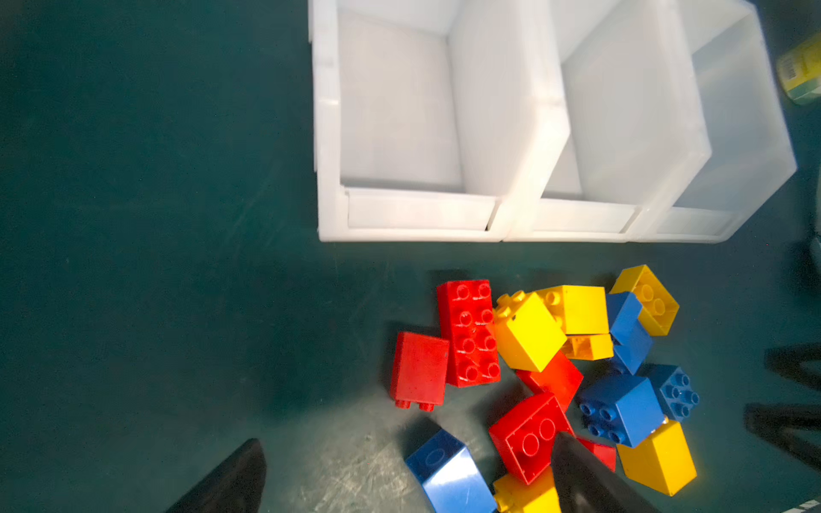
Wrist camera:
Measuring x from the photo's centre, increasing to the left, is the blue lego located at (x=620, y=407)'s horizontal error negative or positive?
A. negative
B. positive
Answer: A
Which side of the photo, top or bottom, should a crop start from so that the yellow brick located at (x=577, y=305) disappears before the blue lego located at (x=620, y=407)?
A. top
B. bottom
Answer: A
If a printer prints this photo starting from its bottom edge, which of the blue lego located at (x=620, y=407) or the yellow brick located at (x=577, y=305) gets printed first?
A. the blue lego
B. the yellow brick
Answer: A
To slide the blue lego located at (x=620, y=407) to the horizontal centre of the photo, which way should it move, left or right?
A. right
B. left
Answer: B
